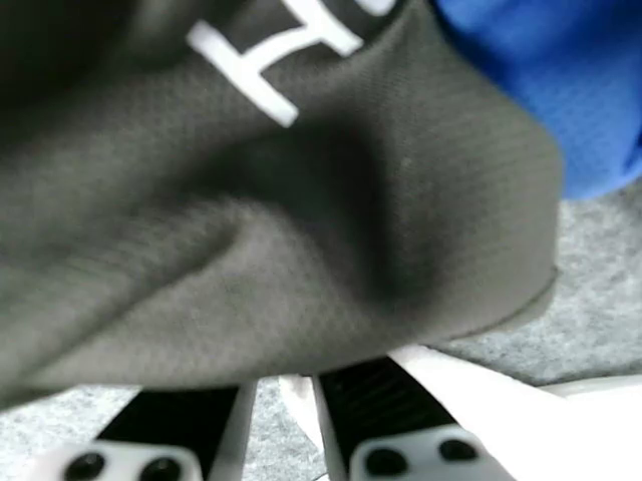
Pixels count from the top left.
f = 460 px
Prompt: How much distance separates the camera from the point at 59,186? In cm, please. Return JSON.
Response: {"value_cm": 6.1}

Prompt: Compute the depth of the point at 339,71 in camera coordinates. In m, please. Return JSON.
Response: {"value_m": 0.070}

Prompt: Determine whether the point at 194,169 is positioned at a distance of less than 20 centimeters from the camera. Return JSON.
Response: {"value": true}

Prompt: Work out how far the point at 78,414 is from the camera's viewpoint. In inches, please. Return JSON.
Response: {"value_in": 6.1}

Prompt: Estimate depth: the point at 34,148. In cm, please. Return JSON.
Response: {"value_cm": 6.0}

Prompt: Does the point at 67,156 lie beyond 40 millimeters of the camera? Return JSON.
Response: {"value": true}

